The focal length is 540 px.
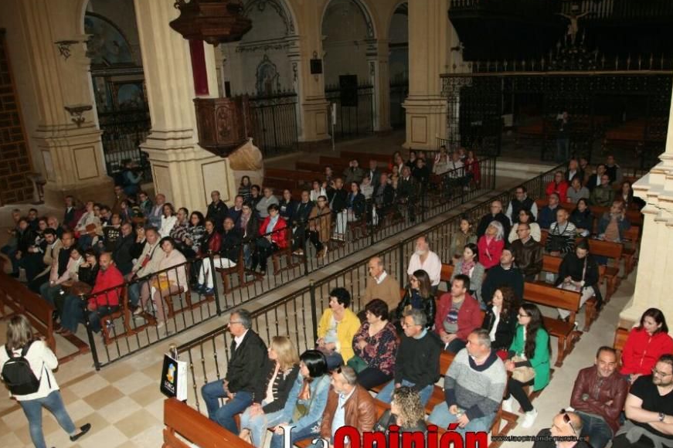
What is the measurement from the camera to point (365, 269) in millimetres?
9666

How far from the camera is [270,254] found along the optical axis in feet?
31.1

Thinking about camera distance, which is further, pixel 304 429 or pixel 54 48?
pixel 54 48

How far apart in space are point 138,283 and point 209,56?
17.8 feet

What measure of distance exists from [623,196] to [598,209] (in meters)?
0.49

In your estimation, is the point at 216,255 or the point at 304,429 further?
the point at 216,255

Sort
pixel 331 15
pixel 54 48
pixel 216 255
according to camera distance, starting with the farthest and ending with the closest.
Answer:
1. pixel 331 15
2. pixel 54 48
3. pixel 216 255

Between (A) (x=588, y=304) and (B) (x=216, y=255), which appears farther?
(B) (x=216, y=255)

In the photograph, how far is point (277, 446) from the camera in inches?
194

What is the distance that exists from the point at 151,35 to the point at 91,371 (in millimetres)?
6735

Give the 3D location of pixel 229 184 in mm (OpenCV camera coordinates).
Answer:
(-2404, -878, 12302)

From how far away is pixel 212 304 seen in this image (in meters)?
8.76

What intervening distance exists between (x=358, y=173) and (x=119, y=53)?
14798mm

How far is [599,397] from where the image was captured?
15.8ft

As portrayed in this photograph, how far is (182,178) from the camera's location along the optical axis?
11.4 meters

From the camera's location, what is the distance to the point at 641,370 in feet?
17.6

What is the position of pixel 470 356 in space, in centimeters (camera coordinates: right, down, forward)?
(123, 122, 493)

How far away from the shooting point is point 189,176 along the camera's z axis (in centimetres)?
1151

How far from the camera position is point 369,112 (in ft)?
81.3

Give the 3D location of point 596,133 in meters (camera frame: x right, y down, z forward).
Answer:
(9.68, -3.37, 20.09)

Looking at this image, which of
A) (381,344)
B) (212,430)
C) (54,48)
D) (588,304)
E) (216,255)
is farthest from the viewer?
(54,48)

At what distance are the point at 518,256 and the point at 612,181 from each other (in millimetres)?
5297

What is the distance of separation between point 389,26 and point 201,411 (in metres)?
20.9
